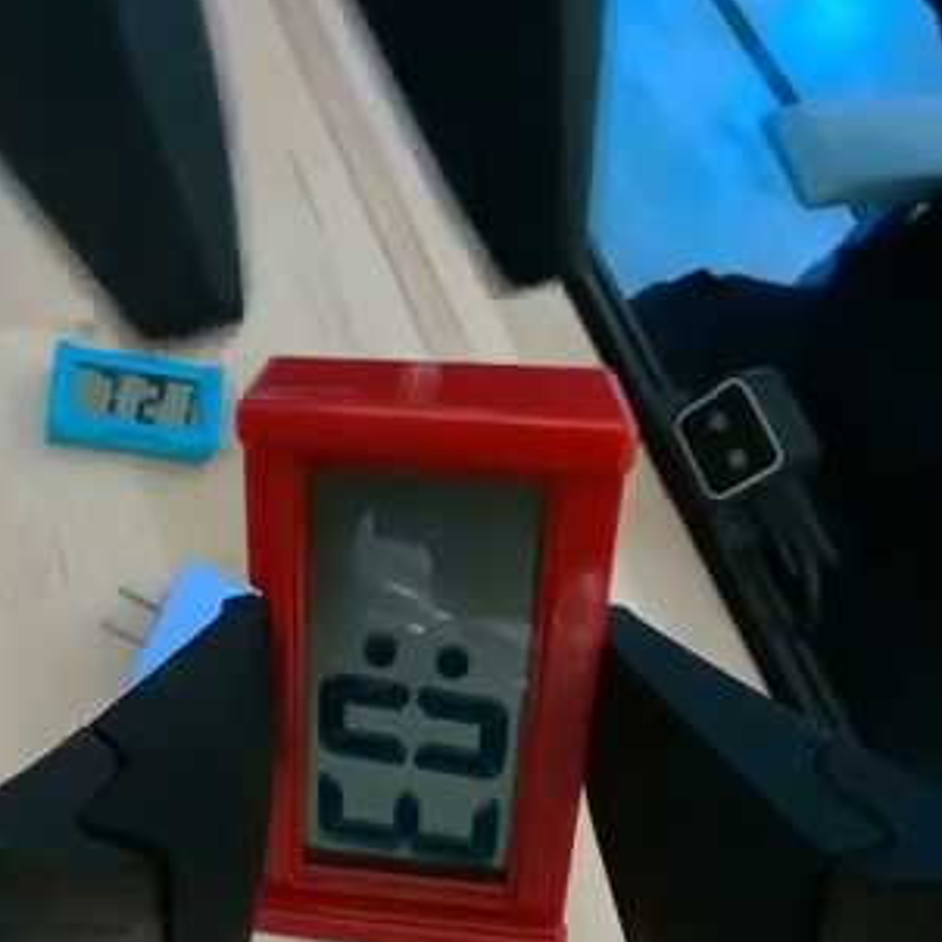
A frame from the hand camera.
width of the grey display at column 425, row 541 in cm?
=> Best guess: 2.2 centimetres.
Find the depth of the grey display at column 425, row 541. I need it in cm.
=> That's 9.3 centimetres.
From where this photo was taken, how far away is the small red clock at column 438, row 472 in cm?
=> 9.0 centimetres.
